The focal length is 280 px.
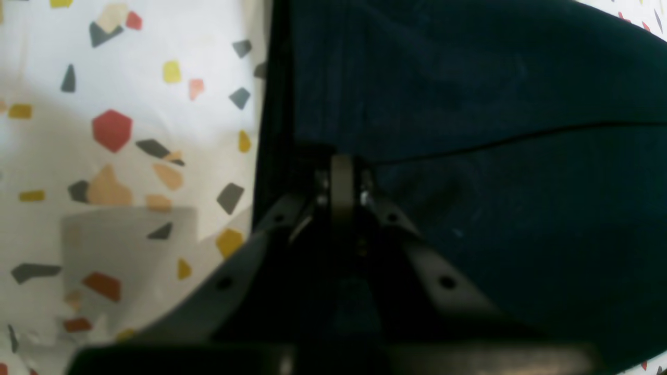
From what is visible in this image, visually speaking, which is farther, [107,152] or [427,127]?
[427,127]

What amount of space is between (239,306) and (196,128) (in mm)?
77

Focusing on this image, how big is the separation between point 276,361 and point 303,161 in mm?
84

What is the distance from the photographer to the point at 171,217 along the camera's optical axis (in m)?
0.111

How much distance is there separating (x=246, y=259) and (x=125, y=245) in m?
0.070

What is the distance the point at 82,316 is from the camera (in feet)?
0.358

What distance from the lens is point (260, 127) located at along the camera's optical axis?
0.113 m

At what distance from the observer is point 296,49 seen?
10.8cm

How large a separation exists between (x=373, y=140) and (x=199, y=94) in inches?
2.87

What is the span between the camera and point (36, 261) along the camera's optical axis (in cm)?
10.3

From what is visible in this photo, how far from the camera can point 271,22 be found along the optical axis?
108 millimetres

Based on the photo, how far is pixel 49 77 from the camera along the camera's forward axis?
0.096m

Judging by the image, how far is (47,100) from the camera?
0.097 meters

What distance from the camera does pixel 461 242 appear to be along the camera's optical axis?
14.8cm

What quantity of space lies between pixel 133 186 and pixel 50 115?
36mm

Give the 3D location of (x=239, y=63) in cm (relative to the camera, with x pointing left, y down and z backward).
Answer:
(3.8, -4.9, -10.7)

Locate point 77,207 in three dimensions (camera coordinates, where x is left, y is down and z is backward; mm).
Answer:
(97, 6, -104)

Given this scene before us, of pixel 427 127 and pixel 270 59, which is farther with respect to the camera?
pixel 427 127

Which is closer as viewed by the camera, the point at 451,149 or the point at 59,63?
the point at 59,63

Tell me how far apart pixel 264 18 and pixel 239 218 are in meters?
0.078

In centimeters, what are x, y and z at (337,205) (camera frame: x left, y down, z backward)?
(0.0, 0.5, -9.7)
